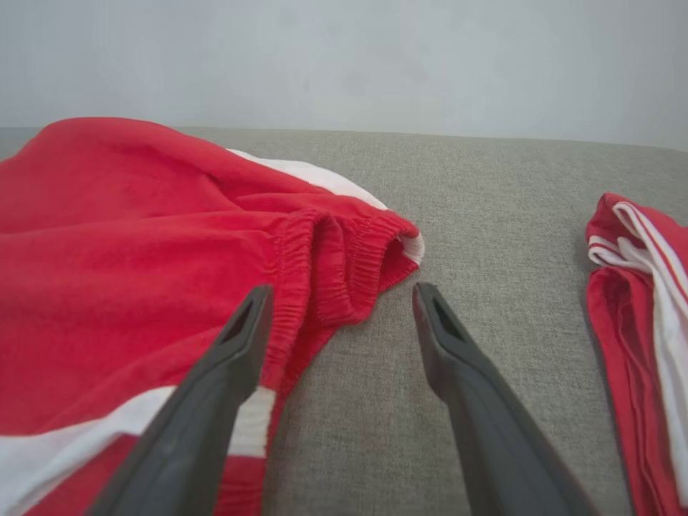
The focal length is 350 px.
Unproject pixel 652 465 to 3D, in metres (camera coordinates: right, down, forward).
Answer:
(0.095, 0.064, 0.102)

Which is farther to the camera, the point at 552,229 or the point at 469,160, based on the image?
the point at 469,160

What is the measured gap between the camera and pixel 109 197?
19.5 centimetres

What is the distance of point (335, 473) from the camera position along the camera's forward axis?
114 mm

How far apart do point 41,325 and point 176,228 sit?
2.41 inches

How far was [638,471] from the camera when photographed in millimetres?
105

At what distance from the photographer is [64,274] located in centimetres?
13.5

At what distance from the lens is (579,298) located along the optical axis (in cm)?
15.4

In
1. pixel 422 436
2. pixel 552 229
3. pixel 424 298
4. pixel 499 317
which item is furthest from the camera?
pixel 552 229

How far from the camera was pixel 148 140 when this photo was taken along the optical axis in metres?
0.206

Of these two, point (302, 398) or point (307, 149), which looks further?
point (307, 149)

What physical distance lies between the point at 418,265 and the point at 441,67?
328 millimetres

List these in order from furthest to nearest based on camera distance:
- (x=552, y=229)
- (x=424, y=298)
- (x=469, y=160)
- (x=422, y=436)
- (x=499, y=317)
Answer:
(x=469, y=160) → (x=552, y=229) → (x=499, y=317) → (x=422, y=436) → (x=424, y=298)

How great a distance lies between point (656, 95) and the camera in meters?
0.344

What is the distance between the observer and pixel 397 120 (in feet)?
1.469

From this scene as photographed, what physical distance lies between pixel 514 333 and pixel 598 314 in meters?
0.036

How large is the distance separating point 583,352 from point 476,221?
0.273 ft

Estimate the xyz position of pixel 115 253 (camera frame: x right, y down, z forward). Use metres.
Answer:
(-0.088, -0.002, 0.137)

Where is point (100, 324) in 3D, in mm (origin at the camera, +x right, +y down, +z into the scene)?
(-90, 25, 131)

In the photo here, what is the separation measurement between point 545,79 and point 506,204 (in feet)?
0.865

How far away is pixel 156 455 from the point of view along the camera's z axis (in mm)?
61

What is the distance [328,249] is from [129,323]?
7.9 cm
